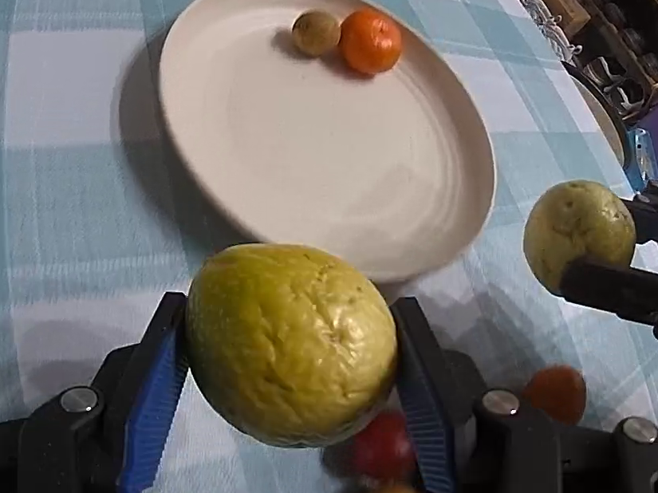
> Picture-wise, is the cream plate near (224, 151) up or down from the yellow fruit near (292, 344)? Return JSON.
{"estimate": "up"}
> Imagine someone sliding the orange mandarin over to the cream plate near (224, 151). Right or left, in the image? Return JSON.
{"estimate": "left"}
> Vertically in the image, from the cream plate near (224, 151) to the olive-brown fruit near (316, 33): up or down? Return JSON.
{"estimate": "up"}
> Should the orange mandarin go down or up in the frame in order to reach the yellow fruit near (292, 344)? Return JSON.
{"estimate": "down"}
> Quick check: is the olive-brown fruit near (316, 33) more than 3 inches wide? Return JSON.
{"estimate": false}
